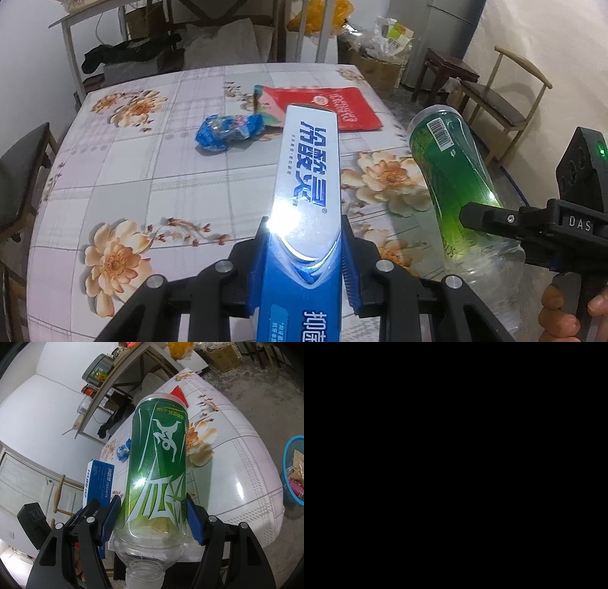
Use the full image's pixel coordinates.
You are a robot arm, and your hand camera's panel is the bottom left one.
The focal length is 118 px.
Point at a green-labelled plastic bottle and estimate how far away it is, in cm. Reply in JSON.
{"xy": [158, 463], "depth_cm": 9.7}
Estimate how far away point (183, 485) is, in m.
0.101
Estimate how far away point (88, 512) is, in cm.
16.4
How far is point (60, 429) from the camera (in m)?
1.326
